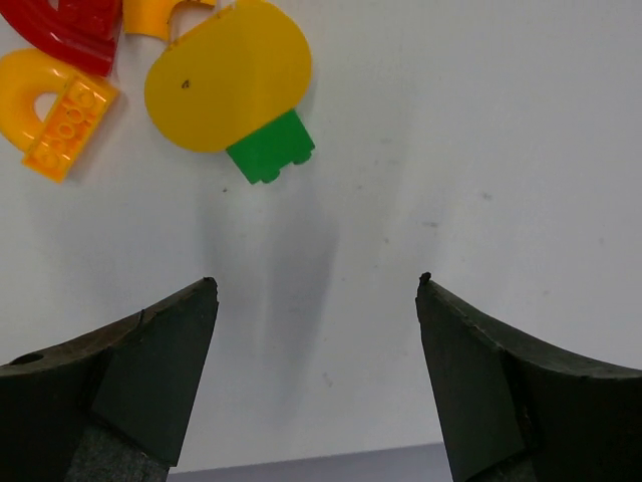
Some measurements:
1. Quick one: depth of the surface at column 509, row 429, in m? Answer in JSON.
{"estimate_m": 0.071}
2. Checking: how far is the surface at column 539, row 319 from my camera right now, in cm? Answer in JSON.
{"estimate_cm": 32.1}
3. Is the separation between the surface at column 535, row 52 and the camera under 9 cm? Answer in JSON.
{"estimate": false}
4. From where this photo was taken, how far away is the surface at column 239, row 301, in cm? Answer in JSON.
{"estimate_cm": 24.3}
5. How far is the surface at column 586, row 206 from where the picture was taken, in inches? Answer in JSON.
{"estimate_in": 10.2}
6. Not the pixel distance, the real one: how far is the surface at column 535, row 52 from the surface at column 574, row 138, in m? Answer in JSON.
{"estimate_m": 0.063}
